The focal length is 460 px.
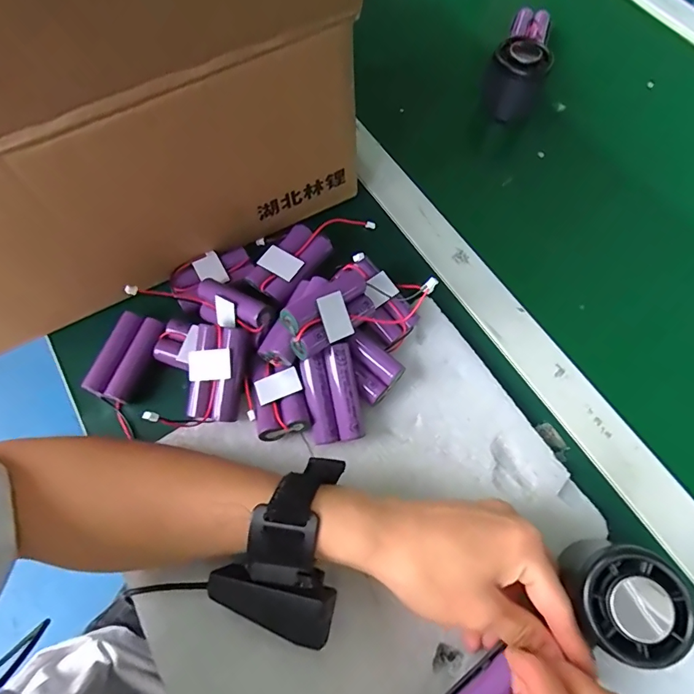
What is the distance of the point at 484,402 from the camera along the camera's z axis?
1.090 feet

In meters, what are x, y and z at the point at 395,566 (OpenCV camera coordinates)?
(0.024, 0.111, 0.231)

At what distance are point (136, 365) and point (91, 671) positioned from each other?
0.270 m

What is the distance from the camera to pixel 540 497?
0.307m

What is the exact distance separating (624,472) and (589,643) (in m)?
0.127

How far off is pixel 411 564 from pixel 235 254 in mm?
266

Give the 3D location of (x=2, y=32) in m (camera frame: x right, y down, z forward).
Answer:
(-0.158, -0.144, 0.210)

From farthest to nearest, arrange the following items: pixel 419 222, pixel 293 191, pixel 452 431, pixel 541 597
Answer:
pixel 419 222 > pixel 293 191 > pixel 452 431 > pixel 541 597

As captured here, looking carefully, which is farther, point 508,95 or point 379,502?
point 508,95

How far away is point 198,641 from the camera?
0.901 feet

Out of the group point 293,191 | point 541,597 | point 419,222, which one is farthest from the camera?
point 419,222

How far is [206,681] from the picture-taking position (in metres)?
0.268

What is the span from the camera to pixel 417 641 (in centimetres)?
27.5

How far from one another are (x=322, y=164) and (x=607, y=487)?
316 mm

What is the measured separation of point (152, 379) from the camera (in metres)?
0.347

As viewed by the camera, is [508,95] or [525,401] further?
[508,95]

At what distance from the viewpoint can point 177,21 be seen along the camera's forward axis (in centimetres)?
34.4

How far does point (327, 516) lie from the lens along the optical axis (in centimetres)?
23.8

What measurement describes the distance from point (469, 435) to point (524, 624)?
119mm

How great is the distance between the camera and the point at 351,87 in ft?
1.036

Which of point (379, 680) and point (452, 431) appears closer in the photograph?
point (379, 680)

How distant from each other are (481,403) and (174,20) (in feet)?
1.189

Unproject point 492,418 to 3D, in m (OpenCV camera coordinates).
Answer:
(0.104, 0.051, 0.328)
